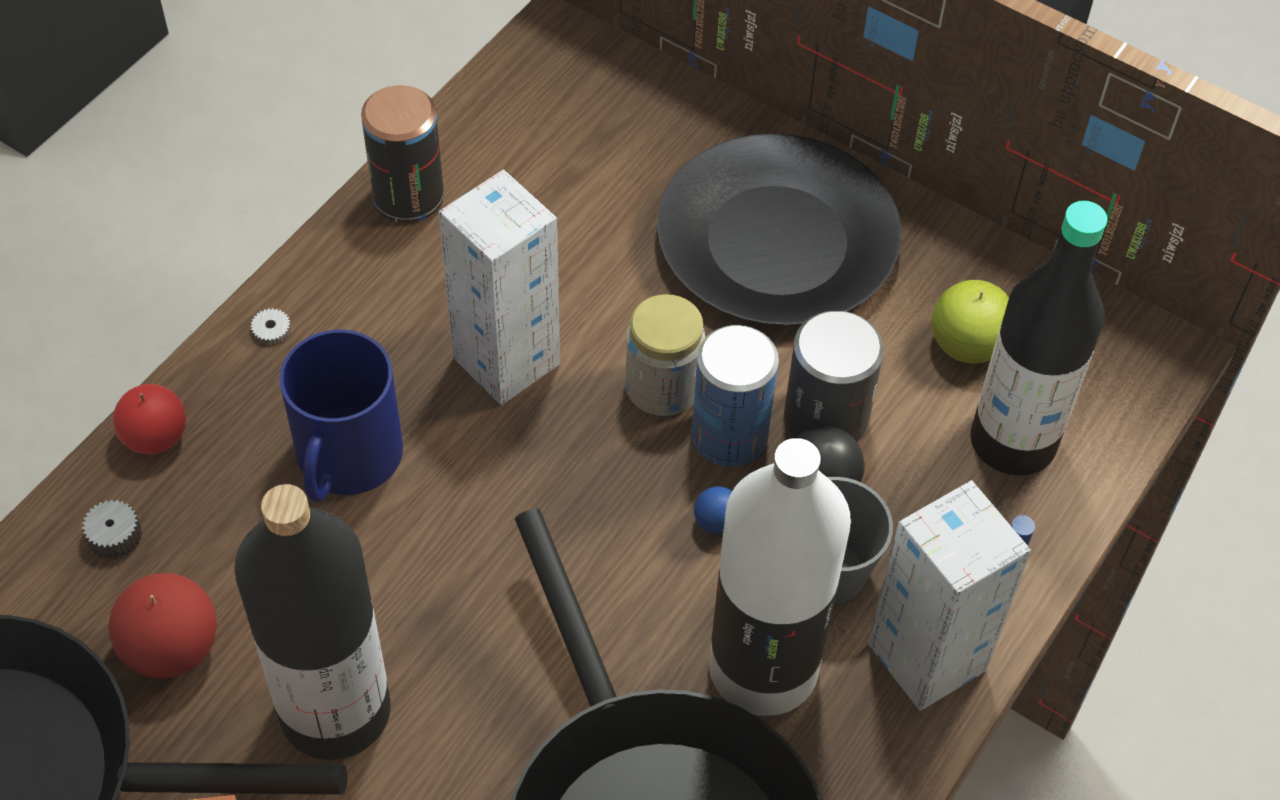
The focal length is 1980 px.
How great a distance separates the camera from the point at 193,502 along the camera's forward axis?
166.3cm

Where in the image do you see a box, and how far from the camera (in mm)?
(502, 285), 1590 mm

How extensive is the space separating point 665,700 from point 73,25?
1.781m

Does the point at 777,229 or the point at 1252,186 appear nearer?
the point at 1252,186

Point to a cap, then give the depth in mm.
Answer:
(1023, 527), 1639 mm

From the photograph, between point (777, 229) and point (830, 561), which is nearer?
point (830, 561)

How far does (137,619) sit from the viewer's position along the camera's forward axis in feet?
4.982

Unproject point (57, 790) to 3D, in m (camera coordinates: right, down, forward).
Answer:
(-0.444, 0.298, 1.513)

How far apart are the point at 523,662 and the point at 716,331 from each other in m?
0.310

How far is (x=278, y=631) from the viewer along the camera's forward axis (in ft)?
4.469

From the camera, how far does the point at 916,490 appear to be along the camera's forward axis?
1684 millimetres

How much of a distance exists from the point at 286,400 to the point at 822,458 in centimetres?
43.6

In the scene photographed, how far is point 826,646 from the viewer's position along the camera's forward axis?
5.249 feet

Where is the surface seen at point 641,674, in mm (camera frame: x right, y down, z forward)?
(1, 219, 1582)

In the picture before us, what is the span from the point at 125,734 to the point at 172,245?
1.479 metres

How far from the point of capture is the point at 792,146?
1.871m

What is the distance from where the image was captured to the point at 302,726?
149.1 centimetres

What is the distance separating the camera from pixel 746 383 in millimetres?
1594

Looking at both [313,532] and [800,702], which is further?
[800,702]
